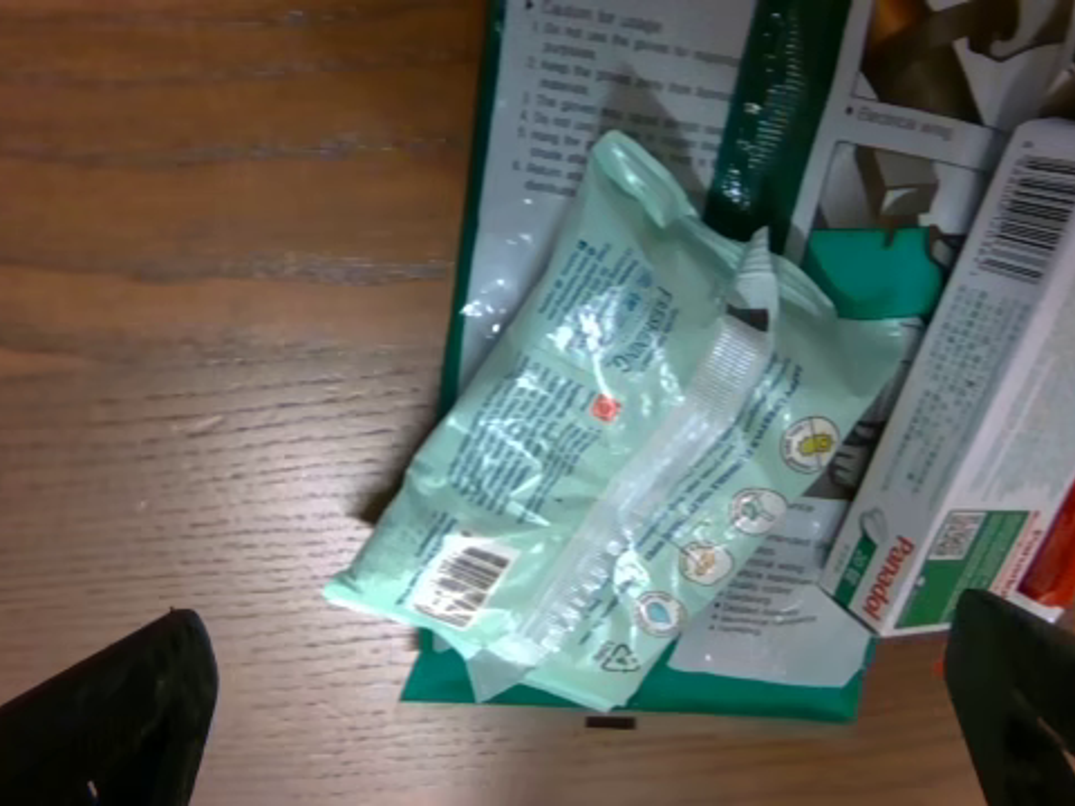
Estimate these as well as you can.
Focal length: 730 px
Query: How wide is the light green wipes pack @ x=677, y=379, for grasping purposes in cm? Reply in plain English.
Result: 7.5 cm
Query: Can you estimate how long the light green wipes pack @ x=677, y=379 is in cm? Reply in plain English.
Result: around 12.6 cm
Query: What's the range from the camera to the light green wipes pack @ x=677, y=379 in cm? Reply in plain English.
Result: Approximately 14.9 cm.
